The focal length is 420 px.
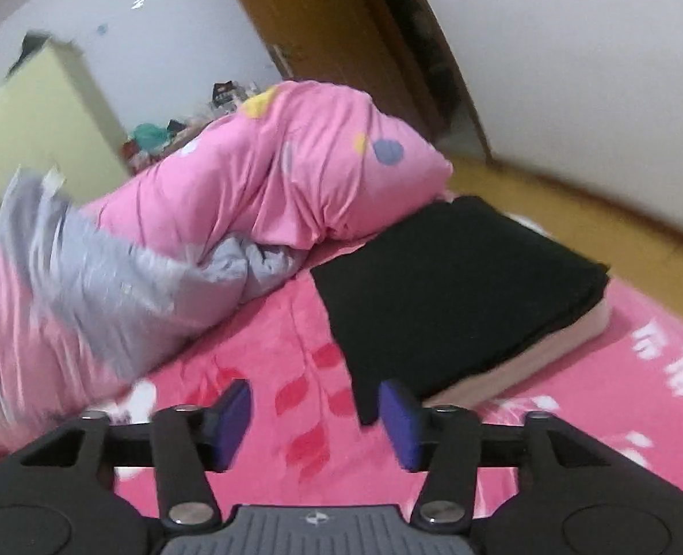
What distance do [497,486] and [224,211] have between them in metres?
0.563

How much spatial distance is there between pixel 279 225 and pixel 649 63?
96.9 centimetres

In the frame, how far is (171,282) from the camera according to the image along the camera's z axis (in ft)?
1.872

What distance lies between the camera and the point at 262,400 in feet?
1.547

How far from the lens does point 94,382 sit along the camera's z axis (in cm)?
60.0

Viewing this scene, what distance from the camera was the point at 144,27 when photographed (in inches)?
80.92

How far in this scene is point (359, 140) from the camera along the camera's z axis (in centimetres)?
62.4

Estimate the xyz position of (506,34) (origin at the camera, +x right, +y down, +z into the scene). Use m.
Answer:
(0.593, -0.855, 1.251)

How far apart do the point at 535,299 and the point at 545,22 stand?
1172mm

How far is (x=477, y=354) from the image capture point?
0.965 feet

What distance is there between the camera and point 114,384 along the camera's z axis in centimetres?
61.3

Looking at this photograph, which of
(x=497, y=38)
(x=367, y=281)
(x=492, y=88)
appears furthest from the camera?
(x=492, y=88)

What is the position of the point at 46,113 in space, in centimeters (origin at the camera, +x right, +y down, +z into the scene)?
(-155.8, -89.3, 175.6)

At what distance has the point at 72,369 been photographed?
0.579 meters

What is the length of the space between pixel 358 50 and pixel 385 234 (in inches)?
84.99

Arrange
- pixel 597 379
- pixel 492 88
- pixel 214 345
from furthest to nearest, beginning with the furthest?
pixel 492 88 > pixel 214 345 > pixel 597 379

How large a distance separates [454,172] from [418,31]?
1.126 meters

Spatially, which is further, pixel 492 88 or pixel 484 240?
pixel 492 88

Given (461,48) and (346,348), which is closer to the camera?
(346,348)

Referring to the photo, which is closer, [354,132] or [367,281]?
[367,281]

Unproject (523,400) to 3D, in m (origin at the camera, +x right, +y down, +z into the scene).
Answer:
(0.142, 0.095, 0.301)

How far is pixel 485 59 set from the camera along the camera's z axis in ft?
4.859

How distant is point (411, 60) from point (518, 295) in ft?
8.618
